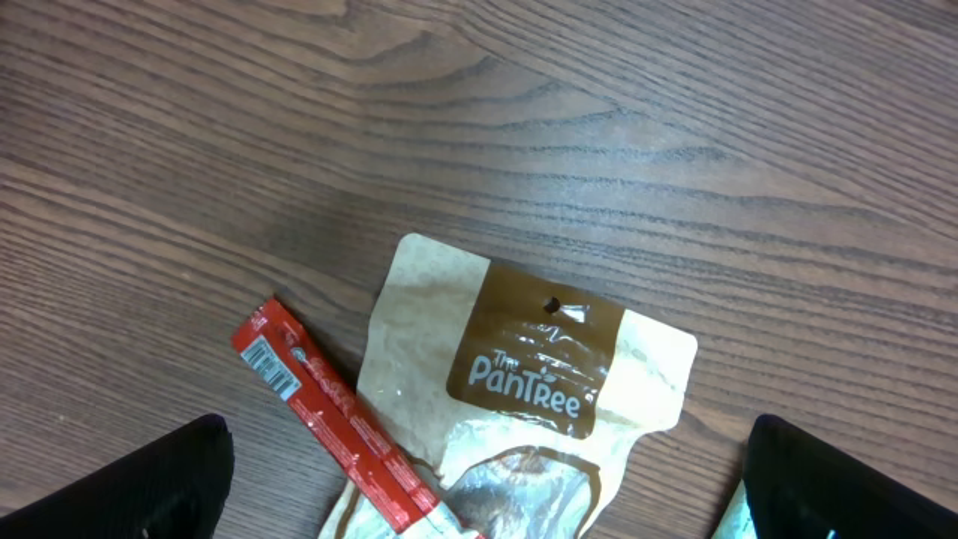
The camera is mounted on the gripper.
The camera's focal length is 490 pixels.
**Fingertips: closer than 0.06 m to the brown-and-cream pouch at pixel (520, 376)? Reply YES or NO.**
NO

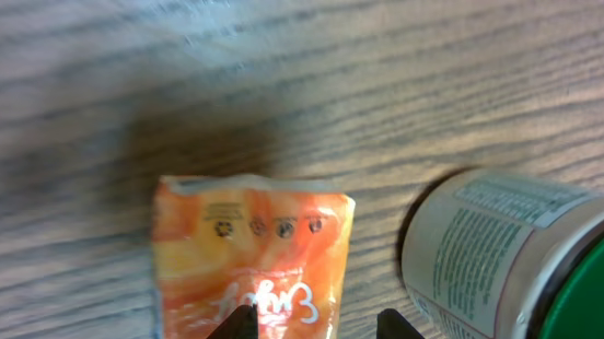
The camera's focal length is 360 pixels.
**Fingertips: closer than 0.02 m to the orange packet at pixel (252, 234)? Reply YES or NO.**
NO

